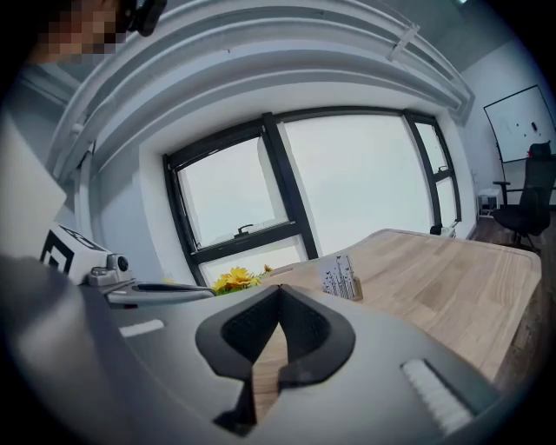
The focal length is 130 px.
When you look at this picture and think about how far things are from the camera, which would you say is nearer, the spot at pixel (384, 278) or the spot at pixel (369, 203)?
spot at pixel (384, 278)
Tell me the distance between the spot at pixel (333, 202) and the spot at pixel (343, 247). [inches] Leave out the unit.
14.9
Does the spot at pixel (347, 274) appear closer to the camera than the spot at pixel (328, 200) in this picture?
yes
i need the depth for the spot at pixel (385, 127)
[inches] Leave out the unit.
38.0
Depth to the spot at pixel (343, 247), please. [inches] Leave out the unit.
40.0
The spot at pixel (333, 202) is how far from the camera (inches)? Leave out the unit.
39.4
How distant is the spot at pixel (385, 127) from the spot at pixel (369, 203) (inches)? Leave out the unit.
34.7
